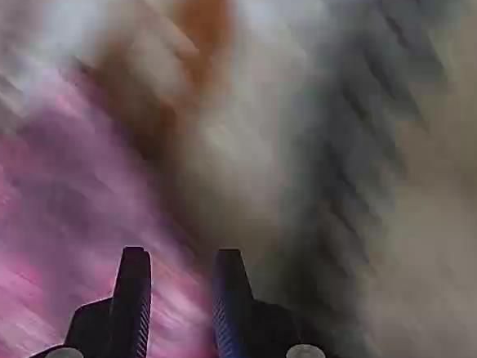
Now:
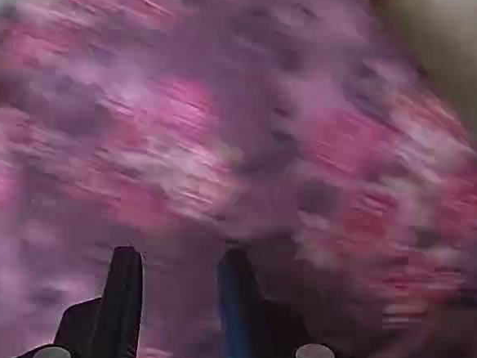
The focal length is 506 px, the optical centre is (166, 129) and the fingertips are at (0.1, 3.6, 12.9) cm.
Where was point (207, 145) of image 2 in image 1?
[41, 314]
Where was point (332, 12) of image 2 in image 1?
[118, 182]
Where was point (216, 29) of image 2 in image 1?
[36, 210]
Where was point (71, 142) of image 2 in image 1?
out of view
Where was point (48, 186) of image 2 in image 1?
out of view
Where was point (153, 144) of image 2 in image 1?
[10, 315]
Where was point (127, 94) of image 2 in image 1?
out of view
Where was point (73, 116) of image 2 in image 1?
out of view
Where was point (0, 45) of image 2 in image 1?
out of view
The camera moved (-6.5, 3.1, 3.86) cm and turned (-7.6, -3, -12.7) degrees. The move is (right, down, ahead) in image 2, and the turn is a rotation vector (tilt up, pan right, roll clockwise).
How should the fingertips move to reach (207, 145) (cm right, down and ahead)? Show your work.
Same point in image 1: (41, 314)
Lens distortion: too large to triangulate
Estimated depth ~ 15.7 cm
Right of the camera = (x - centre x) * depth / focal length = (207 - 166) * 15.7 / 506 = 1.3 cm
Down from the camera = (y - centre y) * depth / focal length = (145 - 129) * 15.7 / 506 = 0.5 cm
Offset = (right, down, depth) - fingertips = (1.3, 0.5, 15.7) - (0.1, 3.6, 12.9) = (1.2, -3.1, 2.8) cm
Would the fingertips close on that exact spot? no
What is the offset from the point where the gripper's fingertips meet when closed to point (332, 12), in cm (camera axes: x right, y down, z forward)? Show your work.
Same point in image 1: (118, 182)
Lens distortion: large, but it has little effect on this depth
Without the rotation = (118, 182) rotated by (7.6, 3, 12.7) degrees = (142, 106)
Parallax in x = 142 - 332 = -190 px
Pixels from centre = 142 - 166 = -24 px
Depth = (focal length * move right - pixels from centre * move ahead) / parallax = (506 * (-6.5) - (-24) * 3.86) / (-190) = (-3289 - (-92.64)) / (-190) = -3196.36 / (-190) = 16.8 cm
Right of the camera ~ 5.9 cm
Down from the camera ~ -4.1 cm
Offset = (right, down, depth) - fingertips = (5.9, -4.1, 16.8) - (0.1, 3.6, 12.9) = (5.8, -7.7, 3.9) cm
Would the fingertips close on that exact spot? no
